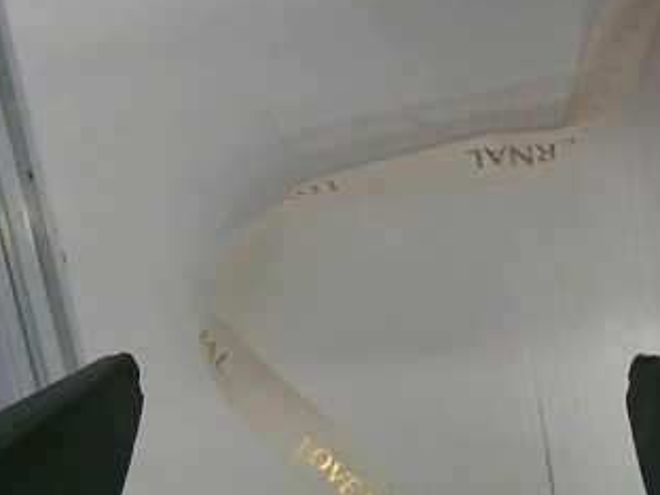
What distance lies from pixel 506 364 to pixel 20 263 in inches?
9.89

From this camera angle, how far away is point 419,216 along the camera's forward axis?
1.129ft

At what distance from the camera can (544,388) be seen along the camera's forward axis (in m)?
0.34

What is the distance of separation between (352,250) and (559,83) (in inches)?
4.28

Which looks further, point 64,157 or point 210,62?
point 64,157

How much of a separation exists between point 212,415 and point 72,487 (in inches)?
10.66

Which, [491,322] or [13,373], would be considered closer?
[491,322]

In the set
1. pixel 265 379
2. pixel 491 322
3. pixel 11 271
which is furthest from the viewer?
pixel 11 271

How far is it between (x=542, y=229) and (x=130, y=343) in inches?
7.69

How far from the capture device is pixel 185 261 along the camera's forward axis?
0.38 metres

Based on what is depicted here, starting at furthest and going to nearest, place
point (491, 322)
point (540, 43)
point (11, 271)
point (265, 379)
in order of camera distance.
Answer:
point (11, 271) > point (265, 379) > point (491, 322) > point (540, 43)

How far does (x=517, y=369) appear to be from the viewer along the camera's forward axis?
0.35m

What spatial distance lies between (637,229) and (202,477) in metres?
0.23

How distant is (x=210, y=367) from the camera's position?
372 millimetres

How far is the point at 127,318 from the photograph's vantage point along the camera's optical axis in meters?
0.39

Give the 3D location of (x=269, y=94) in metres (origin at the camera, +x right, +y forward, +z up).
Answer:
(-0.025, 0.352, 0.064)

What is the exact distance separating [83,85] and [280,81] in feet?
0.30

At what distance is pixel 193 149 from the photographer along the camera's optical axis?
36.6cm

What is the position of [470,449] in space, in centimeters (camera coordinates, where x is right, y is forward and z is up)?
(6.2, 35.8, -8.9)

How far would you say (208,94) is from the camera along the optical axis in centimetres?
35.9

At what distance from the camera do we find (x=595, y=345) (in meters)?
0.34

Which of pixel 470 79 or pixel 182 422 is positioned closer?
pixel 470 79

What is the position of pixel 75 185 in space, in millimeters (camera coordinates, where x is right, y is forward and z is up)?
(-114, 384, 28)
